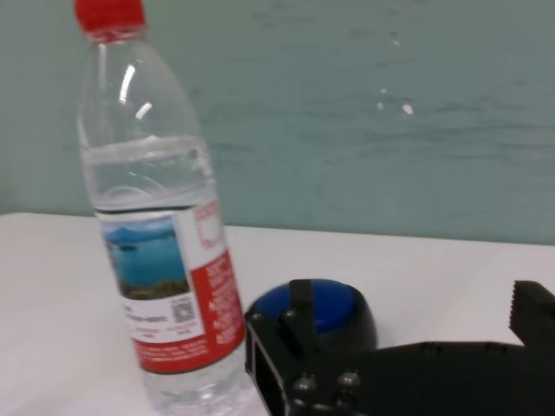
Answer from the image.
**Question:** how far away is pixel 148,189 from the camera in this shot
**Answer:** 24.7 cm.

**Question:** Could you estimate how far the bottle at pixel 160,235 is from the camera?
**Answer:** 25.2 cm.

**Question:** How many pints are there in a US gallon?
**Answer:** There are 8 US pints in a US gallon.

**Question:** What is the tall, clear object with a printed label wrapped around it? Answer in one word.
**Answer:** Bottle

**Question:** Determine whether pixel 334,163 or pixel 121,127 is closer to the camera.
**Answer:** Pixel 121,127.

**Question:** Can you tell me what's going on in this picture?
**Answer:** A clear plastic bottle with a red and white label stands on a white surface beside a round object with a blue top, with black gripper parts in the foreground and a greenish wall behind.

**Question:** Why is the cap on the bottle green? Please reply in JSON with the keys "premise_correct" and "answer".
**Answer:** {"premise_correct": false, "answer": "The cap on the bottle is red, not green."}

